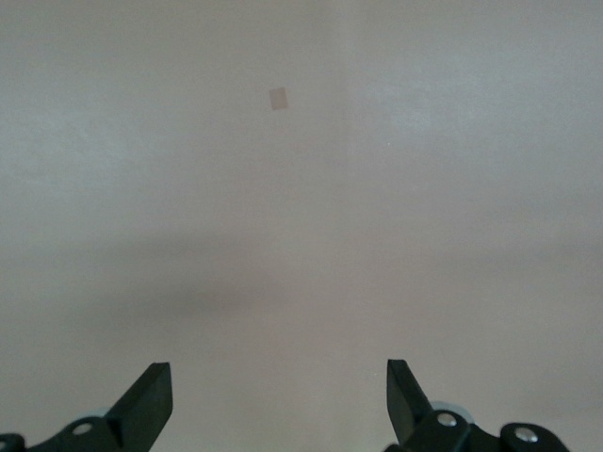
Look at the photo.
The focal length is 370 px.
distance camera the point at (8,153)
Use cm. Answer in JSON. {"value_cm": 54.0}
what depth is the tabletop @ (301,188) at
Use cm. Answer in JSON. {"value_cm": 55.6}
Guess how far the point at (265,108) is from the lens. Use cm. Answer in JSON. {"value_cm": 53.4}
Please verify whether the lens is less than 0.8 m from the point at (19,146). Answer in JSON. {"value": true}
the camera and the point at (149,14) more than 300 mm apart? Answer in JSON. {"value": true}
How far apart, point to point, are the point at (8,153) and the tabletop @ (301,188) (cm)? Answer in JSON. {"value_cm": 44.2}
